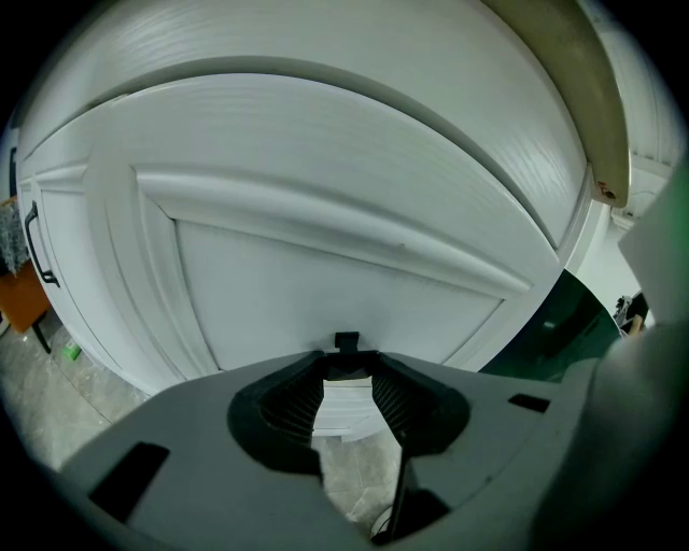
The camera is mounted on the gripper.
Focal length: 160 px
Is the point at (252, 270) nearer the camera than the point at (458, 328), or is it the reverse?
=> The point at (252, 270).
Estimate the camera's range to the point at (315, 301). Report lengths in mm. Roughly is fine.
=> 90 mm.
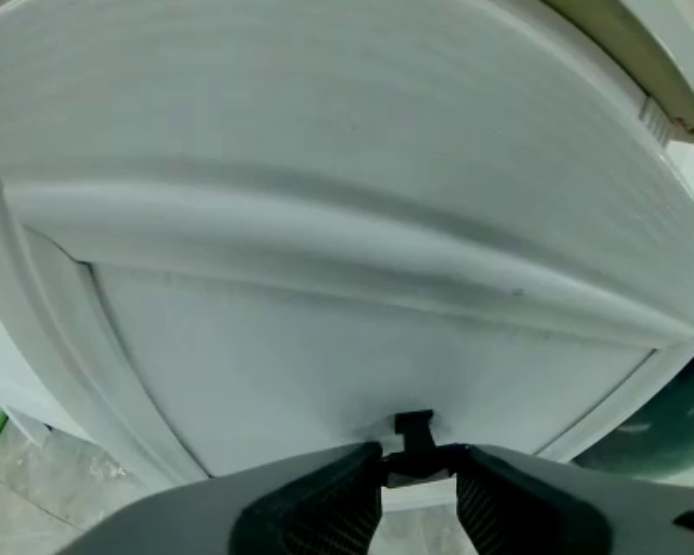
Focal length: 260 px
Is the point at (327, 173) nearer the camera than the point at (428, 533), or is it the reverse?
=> The point at (327, 173).
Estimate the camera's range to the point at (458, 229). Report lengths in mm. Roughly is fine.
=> 59 mm.
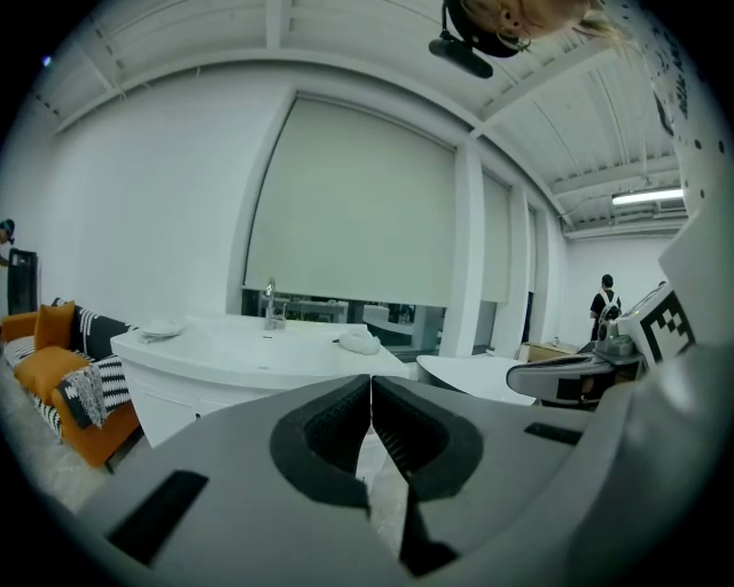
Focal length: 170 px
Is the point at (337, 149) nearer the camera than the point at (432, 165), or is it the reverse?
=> The point at (337, 149).
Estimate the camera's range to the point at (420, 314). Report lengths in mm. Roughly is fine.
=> 1733 mm.
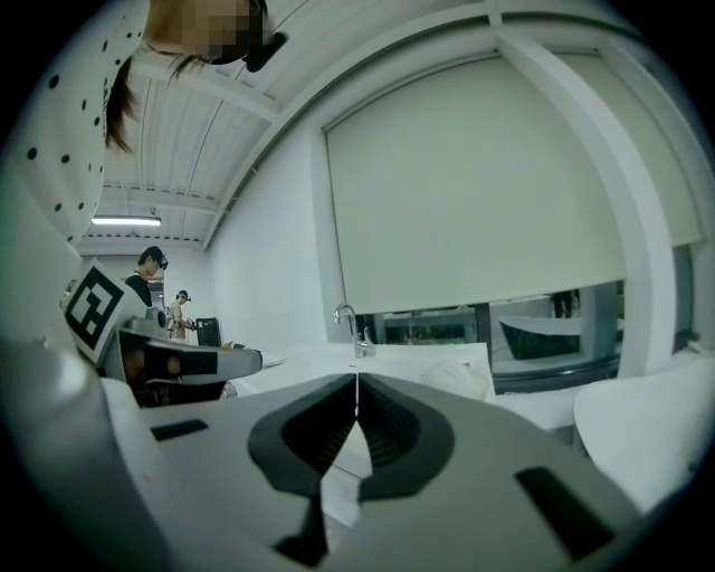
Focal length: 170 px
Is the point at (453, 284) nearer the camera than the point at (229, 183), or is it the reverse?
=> The point at (453, 284).
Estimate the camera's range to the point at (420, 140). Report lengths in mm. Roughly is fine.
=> 729 mm.
